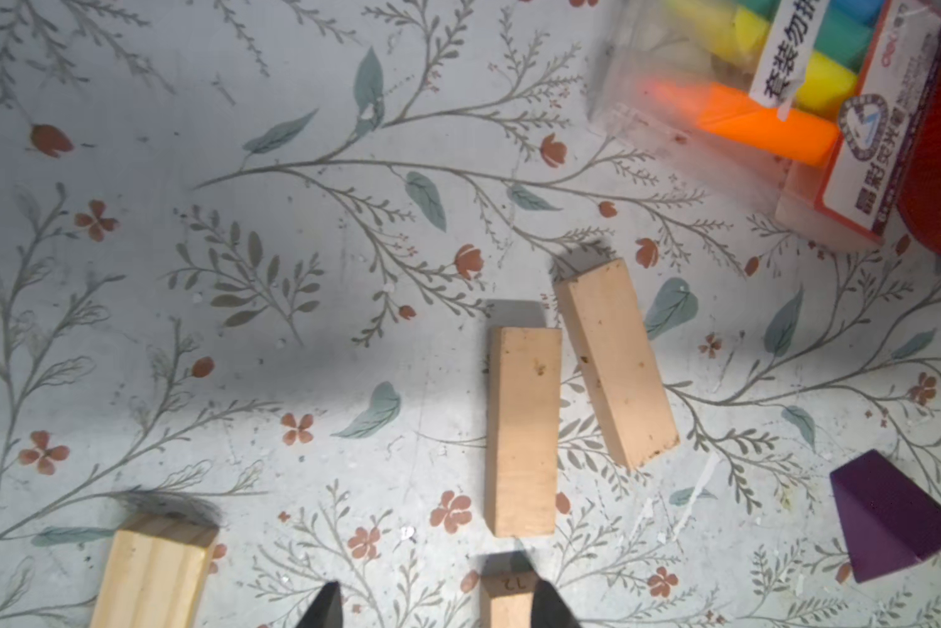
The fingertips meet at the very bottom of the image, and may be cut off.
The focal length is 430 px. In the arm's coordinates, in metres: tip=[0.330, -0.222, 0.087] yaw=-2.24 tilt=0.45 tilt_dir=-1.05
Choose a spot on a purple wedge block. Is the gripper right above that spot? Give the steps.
Purple wedge block: at (897, 525)
Going straight down, the gripper lands at: (397, 494)
Gap right in the image ≈ 0.219 m
Gap up in the image ≈ -0.019 m
Image right, in the arm's axes = (cos(yaw), sin(yaw)) = (cos(-2.24), sin(-2.24)) = (-0.620, -0.784)
Image up, in the arm's axes = (-sin(yaw), cos(yaw)) = (0.784, -0.620)
Move = gap right × image right + gap up × image up = 0.219 × (-0.620, -0.784) + (-0.019) × (0.784, -0.620) = (-0.151, -0.160) m
Goal = tip + move = (0.330, -0.222) + (-0.151, -0.160) = (0.179, -0.382) m
Distance to move = √((-0.151)² + (-0.160)²) = 0.220 m
Lined up (within 0.02 m)? 0.220 ≥ 0.02, so no
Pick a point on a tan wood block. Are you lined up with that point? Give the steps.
Tan wood block: at (600, 308)
Going straight down, the gripper lands at: (397, 494)
Gap right in the image ≈ 0.076 m
Gap up in the image ≈ 0.069 m
Image right, in the arm's axes = (cos(yaw), sin(yaw)) = (cos(-2.24), sin(-2.24)) = (-0.620, -0.784)
Image up, in the arm's axes = (-sin(yaw), cos(yaw)) = (0.784, -0.620)
Move = gap right × image right + gap up × image up = 0.076 × (-0.620, -0.784) + 0.069 × (0.784, -0.620) = (0.007, -0.102) m
Goal = tip + move = (0.330, -0.222) + (0.007, -0.102) = (0.337, -0.324) m
Distance to move = √(0.007² + (-0.102)²) = 0.102 m
Lined up (within 0.02 m)? 0.102 ≥ 0.02, so no
